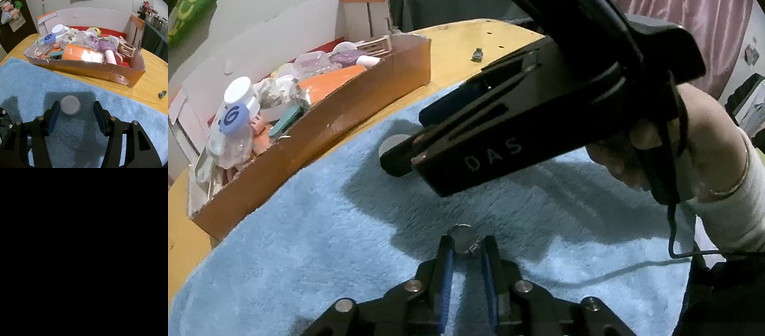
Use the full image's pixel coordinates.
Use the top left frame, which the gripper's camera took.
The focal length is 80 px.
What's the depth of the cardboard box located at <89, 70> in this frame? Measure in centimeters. The camera is 13.4 cm from the cardboard box located at <89, 70>.
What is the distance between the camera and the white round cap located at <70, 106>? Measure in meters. It's about 0.116 m away.
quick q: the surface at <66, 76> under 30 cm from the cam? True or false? true
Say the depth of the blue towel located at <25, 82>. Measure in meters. That's 0.159 m.
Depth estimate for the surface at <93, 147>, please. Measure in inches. The surface at <93, 147> sits about 3.6 in away.
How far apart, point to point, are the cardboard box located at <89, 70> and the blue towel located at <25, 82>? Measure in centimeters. Best guess: 15.9 cm.
